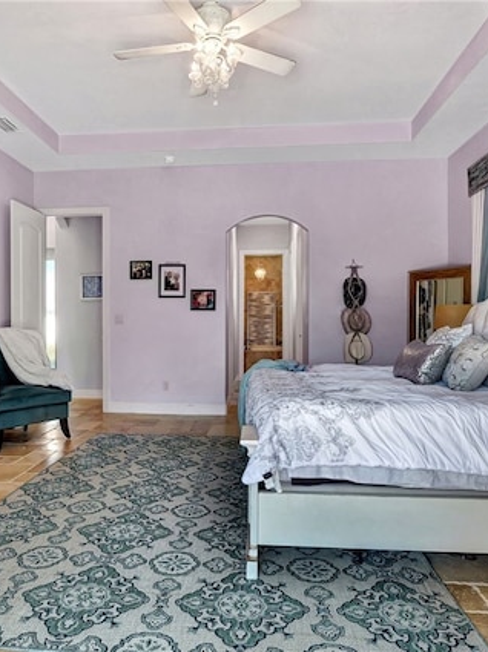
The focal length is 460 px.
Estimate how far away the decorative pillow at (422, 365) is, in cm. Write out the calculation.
Edges: (395, 362), (447, 361)
Actual size: about 32.4 cm
Apparent size = sqrt((447 - 395)^2 + (362 - 361)^2) = 52 px
Depth = focal length * actual size / apparent size = 460 * 32.4 / 52 = 286.6 cm
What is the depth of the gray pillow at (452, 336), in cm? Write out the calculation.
Edges: (427, 339), (471, 334)
Actual size: about 28.9 cm
Apparent size = sqrt((471 - 427)^2 + (339 - 334)^2) = 44 px
Depth = focal length * actual size / apparent size = 460 * 28.9 / 44 = 302.1 cm
